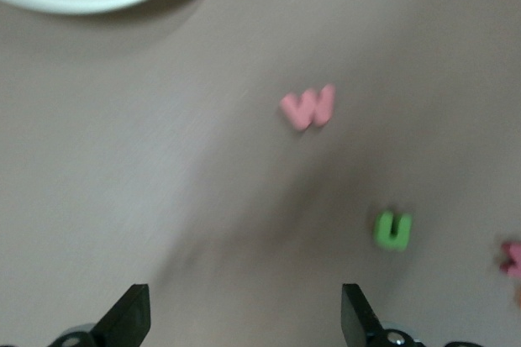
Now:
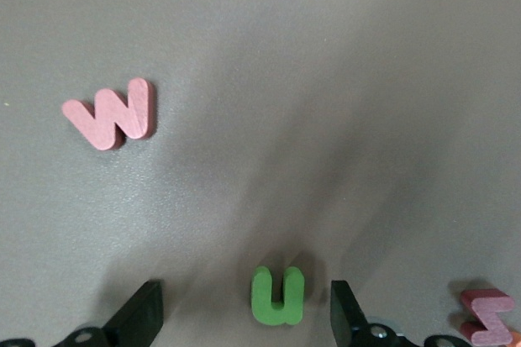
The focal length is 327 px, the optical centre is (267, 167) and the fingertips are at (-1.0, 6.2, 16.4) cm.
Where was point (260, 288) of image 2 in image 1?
[384, 224]
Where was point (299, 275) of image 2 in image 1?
[409, 218]
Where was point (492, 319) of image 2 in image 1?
out of view
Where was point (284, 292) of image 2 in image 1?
[398, 228]
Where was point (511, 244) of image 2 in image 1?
out of view
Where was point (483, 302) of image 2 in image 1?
[517, 249]
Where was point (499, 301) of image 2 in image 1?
out of view
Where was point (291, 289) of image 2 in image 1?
[402, 227]
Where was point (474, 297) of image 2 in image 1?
[511, 245]
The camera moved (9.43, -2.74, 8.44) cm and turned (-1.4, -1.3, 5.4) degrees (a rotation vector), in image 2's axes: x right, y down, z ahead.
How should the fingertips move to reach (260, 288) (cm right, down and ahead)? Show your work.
Same point in image 1: (384, 224)
Lens distortion: small
Without the rotation = (384, 224) rotated by (1.4, 1.3, -5.4) degrees = (397, 205)
Shift in x = 397 - 260 = 137 px
Pixels from centre = 397 - 267 = 130 px
Depth = (focal length * move right - pixels from centre * move ahead) / shift = (327 * 9.43 - 130 * 8.44) / 137 = (3083.61 - 1097.2) / 137 = 1986.41 / 137 = 14.5 cm
Right of the camera = (x - centre x) * depth / focal length = (260 - 267) * 14.5 / 327 = -0.3 cm
Down from the camera = (y - centre y) * depth / focal length = (288 - 167) * 14.5 / 327 = 5.4 cm
Offset = (right, down, depth) - fingertips = (-0.3, 5.4, 14.5) - (-1.0, 6.2, 16.4) = (0.7, -0.8, -1.9) cm
Between the fingers? yes
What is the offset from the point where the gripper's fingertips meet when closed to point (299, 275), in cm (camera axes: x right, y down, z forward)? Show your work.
Same point in image 1: (409, 218)
Lens distortion: small
Without the rotation = (409, 218) rotated by (1.4, 1.3, -5.4) degrees = (421, 196)
Shift in x = 421 - 299 = 122 px
Pixels from centre = 421 - 267 = 154 px
Depth = (focal length * move right - pixels from centre * move ahead) / shift = (327 * 9.43 - 154 * 8.44) / 122 = (3083.61 - 1299.76) / 122 = 1783.85 / 122 = 14.6 cm
Right of the camera = (x - centre x) * depth / focal length = (299 - 267) * 14.6 / 327 = 1.4 cm
Down from the camera = (y - centre y) * depth / focal length = (275 - 167) * 14.6 / 327 = 4.8 cm
Offset = (right, down, depth) - fingertips = (1.4, 4.8, 14.6) - (-1.0, 6.2, 16.4) = (2.4, -1.4, -1.8) cm
Between the fingers? maybe
